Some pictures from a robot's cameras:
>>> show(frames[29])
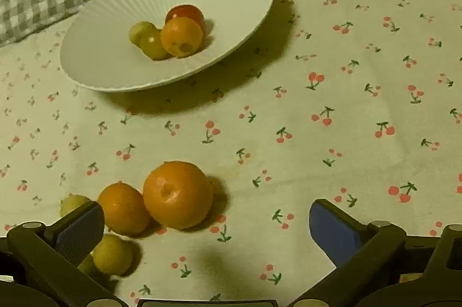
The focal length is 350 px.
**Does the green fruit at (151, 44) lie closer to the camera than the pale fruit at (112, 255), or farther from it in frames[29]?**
farther

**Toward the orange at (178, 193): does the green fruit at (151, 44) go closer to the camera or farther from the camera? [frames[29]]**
closer

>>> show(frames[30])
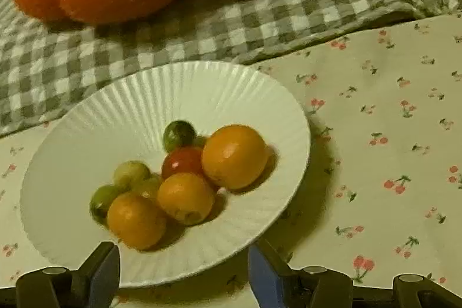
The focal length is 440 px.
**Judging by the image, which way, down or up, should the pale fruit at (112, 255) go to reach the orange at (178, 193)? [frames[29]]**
up

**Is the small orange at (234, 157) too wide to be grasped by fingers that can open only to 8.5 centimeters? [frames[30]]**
no

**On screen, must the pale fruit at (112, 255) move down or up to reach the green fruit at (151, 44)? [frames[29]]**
up

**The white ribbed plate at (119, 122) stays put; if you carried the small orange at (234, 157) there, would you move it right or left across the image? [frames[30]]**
left

